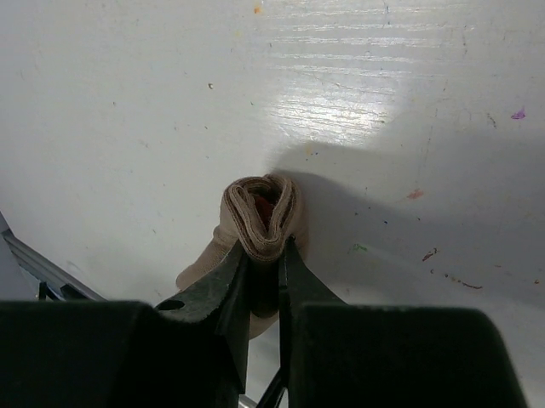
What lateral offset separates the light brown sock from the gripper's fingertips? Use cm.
left: 1.0
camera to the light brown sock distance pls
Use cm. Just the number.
13.5
